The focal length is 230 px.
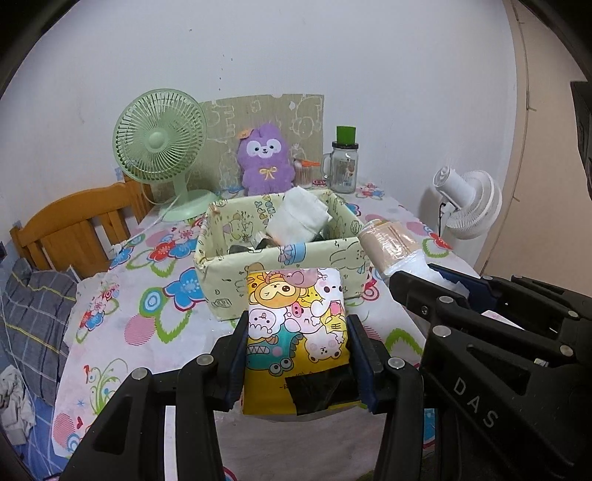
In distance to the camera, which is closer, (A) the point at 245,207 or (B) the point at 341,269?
(B) the point at 341,269

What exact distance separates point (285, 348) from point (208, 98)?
0.680 m

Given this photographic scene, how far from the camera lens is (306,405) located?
8.1 cm

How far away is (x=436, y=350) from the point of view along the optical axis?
6.4 cm

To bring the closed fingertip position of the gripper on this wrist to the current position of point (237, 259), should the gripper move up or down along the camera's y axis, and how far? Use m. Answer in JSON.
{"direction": "up", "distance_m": 0.034}

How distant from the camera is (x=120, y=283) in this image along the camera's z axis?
321 millimetres

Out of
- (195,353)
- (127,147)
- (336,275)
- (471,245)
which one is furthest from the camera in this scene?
(471,245)

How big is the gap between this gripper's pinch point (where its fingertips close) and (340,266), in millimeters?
135

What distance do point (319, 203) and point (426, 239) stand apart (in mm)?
262

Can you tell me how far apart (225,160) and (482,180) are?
896 millimetres

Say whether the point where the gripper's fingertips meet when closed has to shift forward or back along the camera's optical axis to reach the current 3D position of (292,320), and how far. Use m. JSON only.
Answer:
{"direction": "back", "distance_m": 0.027}

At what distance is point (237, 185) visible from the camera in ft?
2.200

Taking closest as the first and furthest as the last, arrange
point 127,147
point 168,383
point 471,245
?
point 168,383, point 127,147, point 471,245

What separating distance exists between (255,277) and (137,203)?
2.241 feet

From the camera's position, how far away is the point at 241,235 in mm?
362

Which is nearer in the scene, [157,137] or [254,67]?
[157,137]

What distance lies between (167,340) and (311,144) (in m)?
0.641

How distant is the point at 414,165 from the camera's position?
0.740 meters

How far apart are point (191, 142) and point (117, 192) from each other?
1.236 feet

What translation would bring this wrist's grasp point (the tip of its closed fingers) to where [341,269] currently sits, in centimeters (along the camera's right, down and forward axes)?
(5.0, -2.3, 12.6)

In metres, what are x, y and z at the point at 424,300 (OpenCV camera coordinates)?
(0.063, 0.021, 0.100)

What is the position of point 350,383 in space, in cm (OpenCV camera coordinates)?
(2.3, 5.5, 8.7)

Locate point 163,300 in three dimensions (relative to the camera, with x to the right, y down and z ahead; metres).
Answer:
(-0.202, 0.063, 0.294)

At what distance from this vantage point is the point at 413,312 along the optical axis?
10.4 cm

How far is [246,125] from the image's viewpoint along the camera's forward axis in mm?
568

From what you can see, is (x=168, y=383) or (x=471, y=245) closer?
(x=168, y=383)

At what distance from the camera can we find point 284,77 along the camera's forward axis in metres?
0.498
